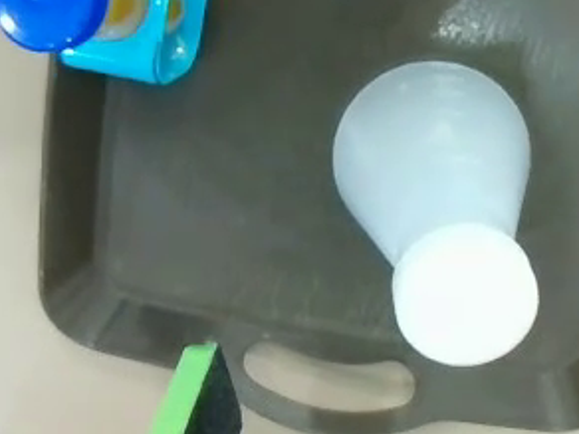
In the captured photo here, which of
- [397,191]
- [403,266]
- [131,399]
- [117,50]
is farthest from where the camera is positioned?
[131,399]

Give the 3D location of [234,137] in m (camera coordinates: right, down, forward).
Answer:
(-0.024, -0.035, 0.319)

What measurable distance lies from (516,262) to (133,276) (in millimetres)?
220

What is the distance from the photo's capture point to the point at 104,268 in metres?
0.35

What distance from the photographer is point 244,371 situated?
0.34 meters

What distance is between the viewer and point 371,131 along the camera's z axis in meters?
0.27

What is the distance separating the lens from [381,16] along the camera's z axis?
0.29 meters

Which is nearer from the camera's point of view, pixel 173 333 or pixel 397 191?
pixel 397 191

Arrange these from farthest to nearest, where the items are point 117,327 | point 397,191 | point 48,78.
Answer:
point 117,327 > point 48,78 > point 397,191

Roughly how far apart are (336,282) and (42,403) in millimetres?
192

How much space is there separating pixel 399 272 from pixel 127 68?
0.13 metres

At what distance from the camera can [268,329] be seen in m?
0.35

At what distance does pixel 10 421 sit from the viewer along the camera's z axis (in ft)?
1.33

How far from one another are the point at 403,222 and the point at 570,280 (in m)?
0.16

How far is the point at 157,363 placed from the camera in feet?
1.12

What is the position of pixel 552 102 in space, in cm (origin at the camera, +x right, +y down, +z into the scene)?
(11.4, -4.9, 29.6)

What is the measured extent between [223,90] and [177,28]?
1.63 inches

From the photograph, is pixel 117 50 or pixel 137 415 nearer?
pixel 117 50

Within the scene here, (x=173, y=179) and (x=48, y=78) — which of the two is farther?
(x=173, y=179)

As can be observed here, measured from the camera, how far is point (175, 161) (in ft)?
1.07

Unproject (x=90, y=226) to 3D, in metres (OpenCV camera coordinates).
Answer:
(-0.097, 0.006, 0.343)

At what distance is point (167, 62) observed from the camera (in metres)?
0.27

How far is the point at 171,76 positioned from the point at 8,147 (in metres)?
0.11
